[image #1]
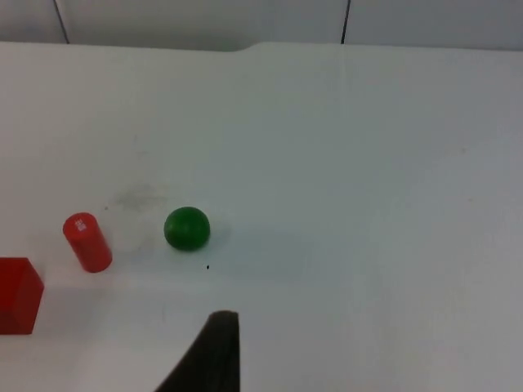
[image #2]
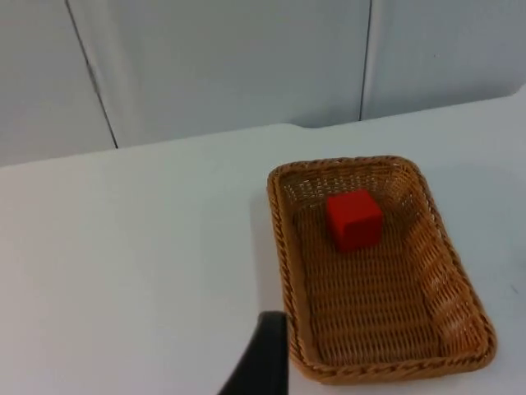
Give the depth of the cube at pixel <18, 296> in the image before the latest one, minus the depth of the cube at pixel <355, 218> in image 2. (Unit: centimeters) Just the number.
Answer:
-15.3
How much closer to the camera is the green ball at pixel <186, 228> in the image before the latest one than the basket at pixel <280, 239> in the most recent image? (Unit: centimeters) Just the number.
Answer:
8.3
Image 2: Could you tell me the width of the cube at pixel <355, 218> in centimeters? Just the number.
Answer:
6.9
